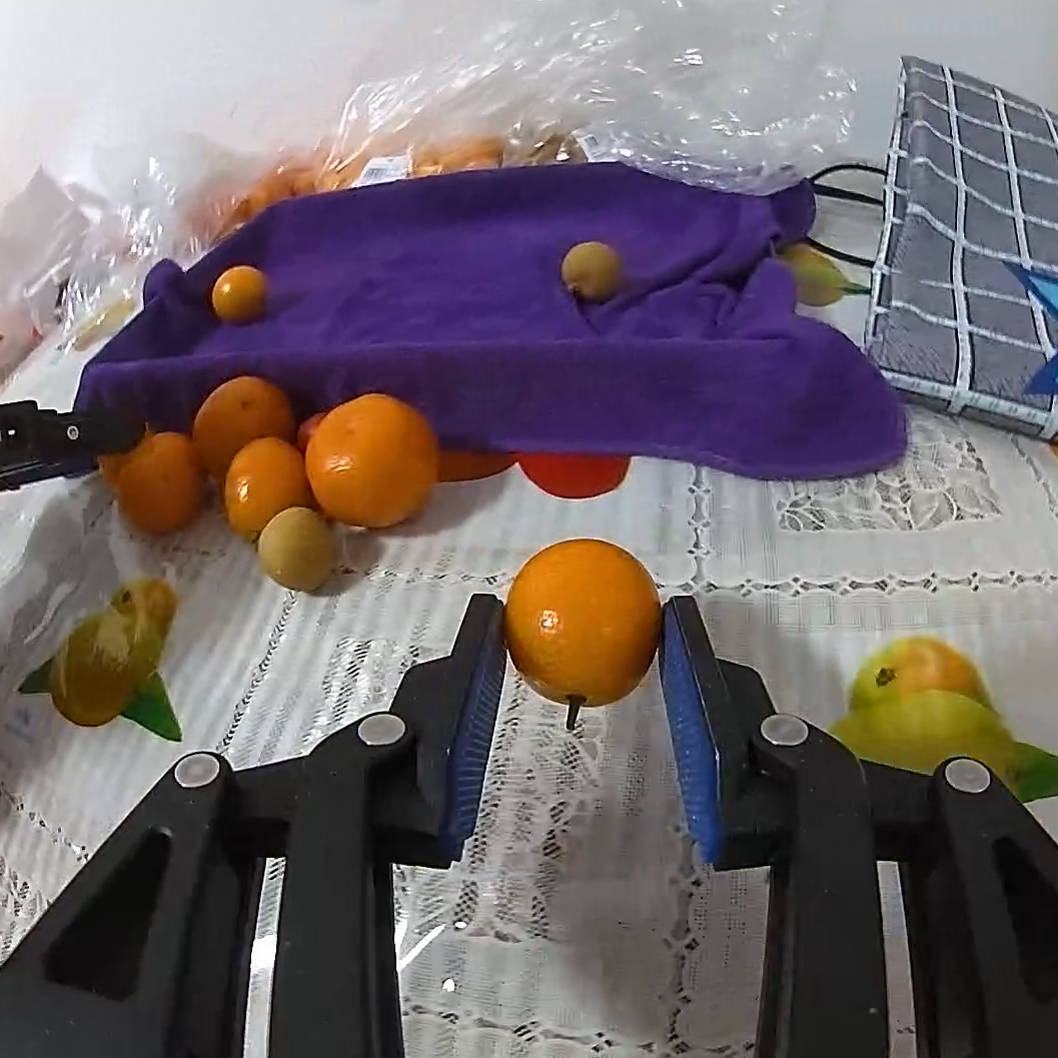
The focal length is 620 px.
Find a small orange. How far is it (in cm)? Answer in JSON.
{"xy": [372, 449], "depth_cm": 17.5}
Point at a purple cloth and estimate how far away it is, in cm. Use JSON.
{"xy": [422, 291], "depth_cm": 30.7}
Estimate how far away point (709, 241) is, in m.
0.299
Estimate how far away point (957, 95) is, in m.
0.303
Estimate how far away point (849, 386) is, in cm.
18.4
